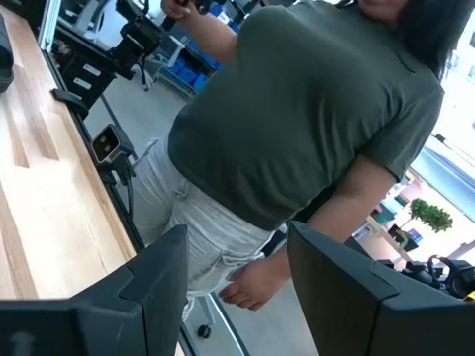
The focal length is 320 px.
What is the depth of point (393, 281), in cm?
6.5
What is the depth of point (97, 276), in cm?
28.5
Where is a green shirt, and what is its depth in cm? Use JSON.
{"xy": [324, 97], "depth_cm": 50.6}
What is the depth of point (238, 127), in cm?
54.4
